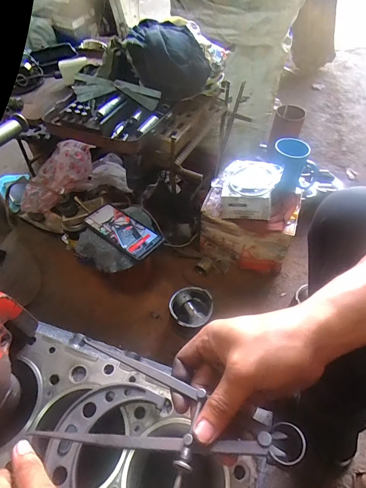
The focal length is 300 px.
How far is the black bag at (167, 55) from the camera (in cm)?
60.0
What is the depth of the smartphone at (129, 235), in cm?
61.5
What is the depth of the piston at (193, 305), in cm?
68.5
